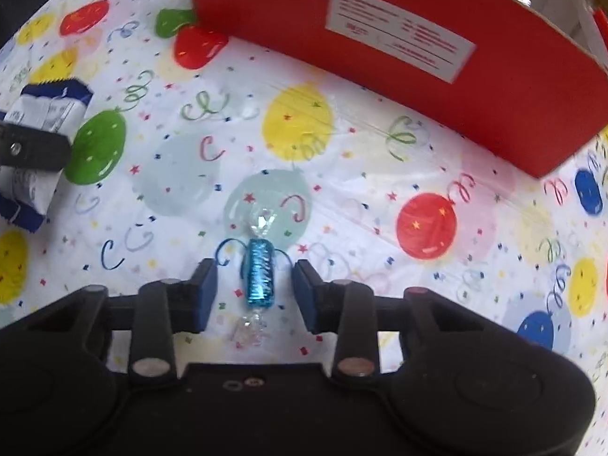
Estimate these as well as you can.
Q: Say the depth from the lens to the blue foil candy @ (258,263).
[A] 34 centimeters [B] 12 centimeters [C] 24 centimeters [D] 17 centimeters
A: [D]
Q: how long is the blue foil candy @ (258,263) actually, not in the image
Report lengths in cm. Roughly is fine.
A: 3 centimeters
